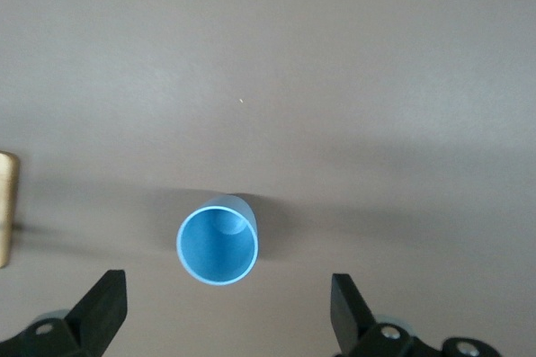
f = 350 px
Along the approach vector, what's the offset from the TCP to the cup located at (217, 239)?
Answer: 25.6cm
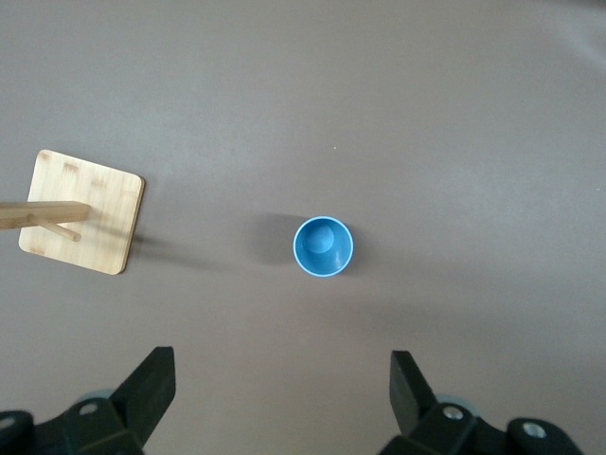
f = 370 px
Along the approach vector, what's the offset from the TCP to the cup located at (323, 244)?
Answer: 41.9cm
